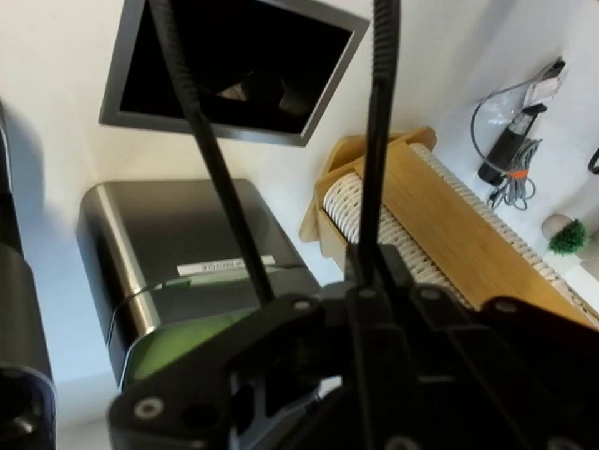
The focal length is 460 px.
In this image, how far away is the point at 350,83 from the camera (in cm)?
61.7

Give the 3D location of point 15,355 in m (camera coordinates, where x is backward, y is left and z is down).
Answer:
(-0.237, 0.150, 0.069)

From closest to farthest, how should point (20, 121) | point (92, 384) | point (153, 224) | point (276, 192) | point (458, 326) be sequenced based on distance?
1. point (458, 326)
2. point (20, 121)
3. point (153, 224)
4. point (276, 192)
5. point (92, 384)

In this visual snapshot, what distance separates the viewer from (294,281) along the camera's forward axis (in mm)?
538

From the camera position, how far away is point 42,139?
0.466 m

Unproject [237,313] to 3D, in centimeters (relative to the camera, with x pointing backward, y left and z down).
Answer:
(-47.3, 6.5, 9.2)

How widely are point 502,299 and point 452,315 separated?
16 millimetres

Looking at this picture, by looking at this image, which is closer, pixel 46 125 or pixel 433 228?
pixel 46 125

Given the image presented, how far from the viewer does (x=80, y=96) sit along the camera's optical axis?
455 mm

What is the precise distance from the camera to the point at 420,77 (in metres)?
0.678

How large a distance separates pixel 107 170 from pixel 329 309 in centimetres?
47.3

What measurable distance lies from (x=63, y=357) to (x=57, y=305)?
14.7cm

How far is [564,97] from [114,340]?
3.022 feet

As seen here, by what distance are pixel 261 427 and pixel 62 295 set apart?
2.071 ft

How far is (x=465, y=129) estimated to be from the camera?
32.74 inches

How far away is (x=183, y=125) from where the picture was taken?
1.759ft

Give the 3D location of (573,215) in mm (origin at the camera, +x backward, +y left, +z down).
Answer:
(-1443, -845, -28)

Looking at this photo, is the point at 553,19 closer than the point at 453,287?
No

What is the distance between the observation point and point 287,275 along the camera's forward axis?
54.2 centimetres

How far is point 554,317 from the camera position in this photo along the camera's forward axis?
4.63 inches

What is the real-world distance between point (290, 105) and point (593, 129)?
844 mm

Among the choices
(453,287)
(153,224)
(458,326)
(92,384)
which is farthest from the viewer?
(92,384)

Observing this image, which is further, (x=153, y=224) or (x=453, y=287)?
(x=453, y=287)
